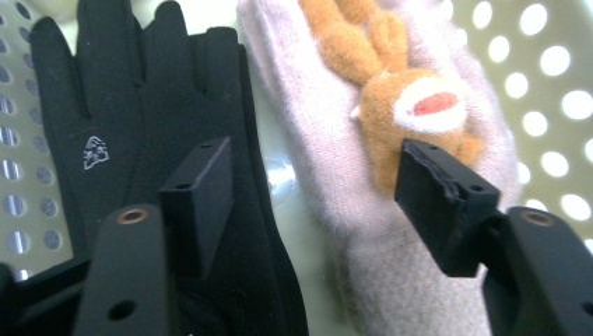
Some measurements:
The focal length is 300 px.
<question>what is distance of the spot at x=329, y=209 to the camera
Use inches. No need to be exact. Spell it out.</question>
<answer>five inches</answer>
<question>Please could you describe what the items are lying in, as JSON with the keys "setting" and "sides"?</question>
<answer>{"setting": "a pale plastic basket", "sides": "perforated"}</answer>
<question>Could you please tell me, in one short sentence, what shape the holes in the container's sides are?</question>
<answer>The holes are round.</answer>
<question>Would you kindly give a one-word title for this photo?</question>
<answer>Laundry</answer>
